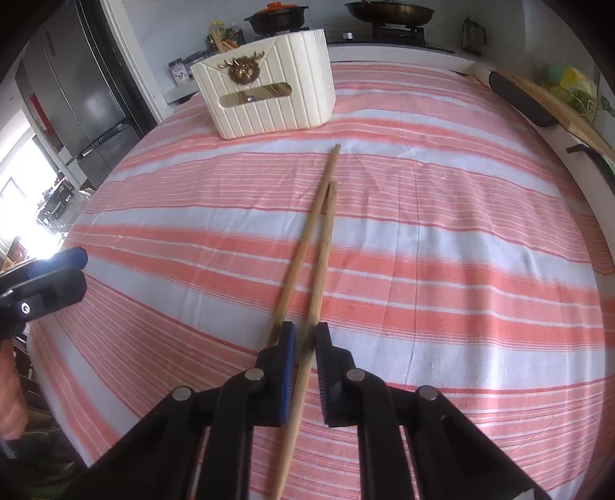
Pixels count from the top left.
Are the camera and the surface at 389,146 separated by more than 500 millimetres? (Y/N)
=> N
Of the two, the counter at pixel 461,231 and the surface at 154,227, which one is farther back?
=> The surface at 154,227
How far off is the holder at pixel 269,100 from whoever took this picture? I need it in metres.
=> 0.226 metres
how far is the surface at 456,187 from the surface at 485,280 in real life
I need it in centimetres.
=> 8.9 centimetres
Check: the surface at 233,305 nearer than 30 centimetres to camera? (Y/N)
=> Y
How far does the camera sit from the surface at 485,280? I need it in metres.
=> 0.119 metres
